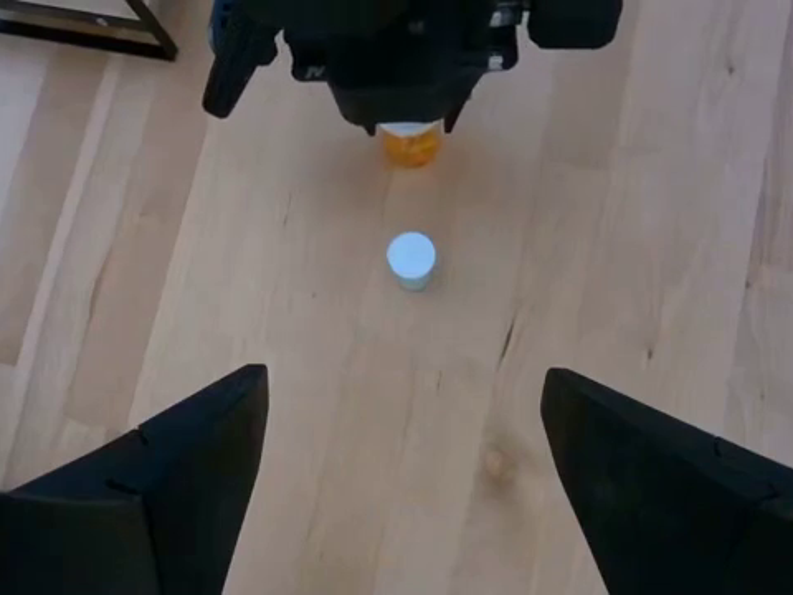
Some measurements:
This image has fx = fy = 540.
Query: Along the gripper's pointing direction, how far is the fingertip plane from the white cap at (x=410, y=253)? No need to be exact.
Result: 20 cm
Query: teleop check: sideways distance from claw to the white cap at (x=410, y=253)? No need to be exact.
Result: right 2 cm
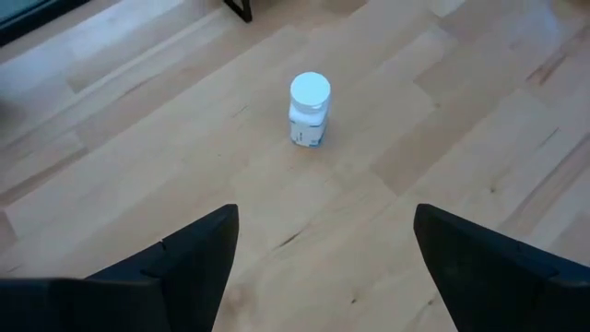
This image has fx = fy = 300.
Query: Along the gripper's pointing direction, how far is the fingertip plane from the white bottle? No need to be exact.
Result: 21 cm
